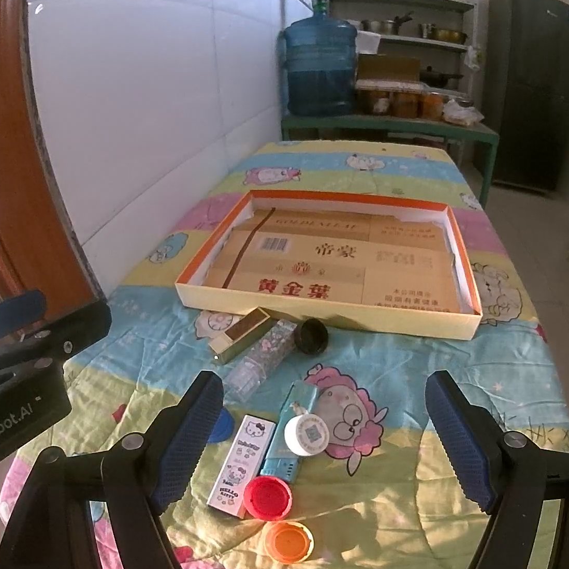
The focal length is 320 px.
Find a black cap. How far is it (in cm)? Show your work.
Pixel: (310, 336)
Edges: (303, 321), (319, 353)
Apparent span = √((319 − 303)² + (353 − 321)²) = 36 px
True span ≈ 3.1 cm
Depth = focal length × true span / apparent span = 320 × 3.1 / 36 = 27.6 cm
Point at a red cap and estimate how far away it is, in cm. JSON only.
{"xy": [267, 497], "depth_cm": 16.6}
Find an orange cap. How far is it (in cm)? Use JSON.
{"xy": [287, 541], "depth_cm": 15.3}
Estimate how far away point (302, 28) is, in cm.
83.3
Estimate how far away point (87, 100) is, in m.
0.237
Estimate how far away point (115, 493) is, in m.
0.050
